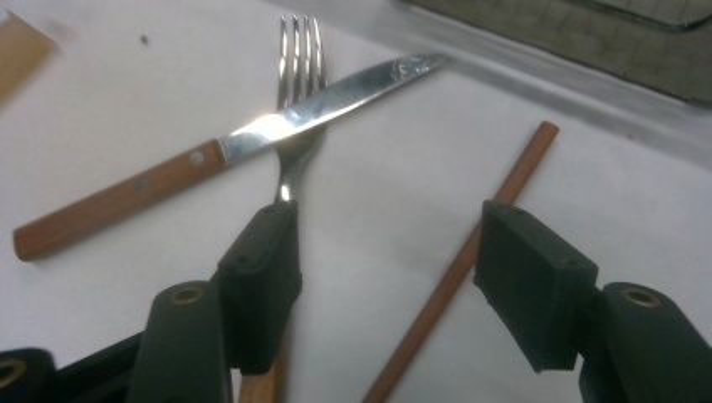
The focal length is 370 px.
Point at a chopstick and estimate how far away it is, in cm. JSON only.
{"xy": [544, 135], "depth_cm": 14.8}
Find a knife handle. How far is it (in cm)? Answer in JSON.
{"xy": [78, 220], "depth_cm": 15.5}
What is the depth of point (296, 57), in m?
0.174
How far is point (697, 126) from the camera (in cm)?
14.2
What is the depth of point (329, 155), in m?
0.159
